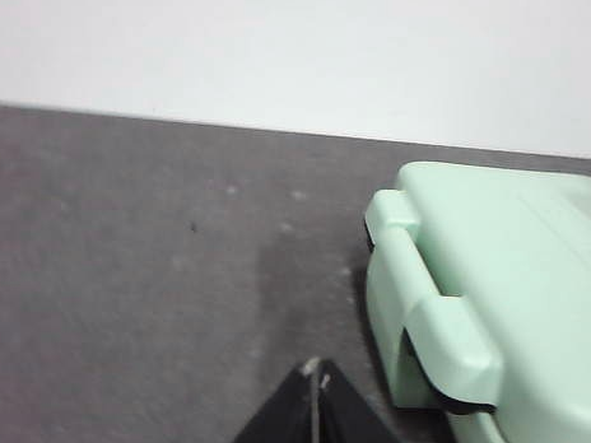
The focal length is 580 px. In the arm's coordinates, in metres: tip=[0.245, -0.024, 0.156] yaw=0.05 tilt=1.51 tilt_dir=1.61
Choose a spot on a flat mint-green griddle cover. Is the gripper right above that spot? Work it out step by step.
Flat mint-green griddle cover: pixel (535, 304)
Going straight down, the gripper lands: below the picture
Gap right in the picture ≈ 0.103 m
Gap up in the picture ≈ 0.122 m
Picture right, in the arm's axes = (cos(yaw), sin(yaw)) = (cos(0.05), sin(0.05)) = (0.999, 0.050)
Picture up, in the arm's axes = (-sin(yaw), cos(yaw)) = (-0.050, 0.999)
Move = gap right · picture right + gap up · picture up = 0.103 · (0.999, 0.050) + 0.122 · (-0.050, 0.999) = (0.097, 0.127) m
New position = tip + move = (0.245, -0.024) + (0.097, 0.127) = (0.342, 0.103) m
Distance to move = √(0.097² + 0.127²) = 0.160 m
Lined up (within 0.02 m)? 0.160 ≥ 0.02, so no
